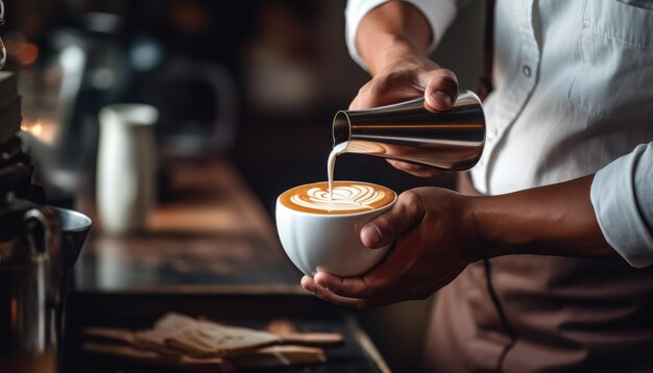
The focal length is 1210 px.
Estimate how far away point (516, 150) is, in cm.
120.4
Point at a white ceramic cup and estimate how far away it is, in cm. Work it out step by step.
Pixel: (126, 167)
Opposite edges: (122, 232), (129, 104)
Span in the image = √((129 - 122)² + (232 - 104)²) = 128 px
Physical span ≈ 16.7 cm
Depth = focal length × physical span / span in the image = 1210 × 16.7 / 128 = 157.9 cm
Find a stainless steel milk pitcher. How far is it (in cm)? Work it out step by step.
Pixel: (416, 132)
Opposite edges: (333, 131), (484, 133)
Span in the image = √((484 - 333)² + (133 - 131)²) = 151 px
Physical span ≈ 13.0 cm
Depth = focal length × physical span / span in the image = 1210 × 13.0 / 151 = 104.2 cm
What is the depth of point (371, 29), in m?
1.284
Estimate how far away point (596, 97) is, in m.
1.130
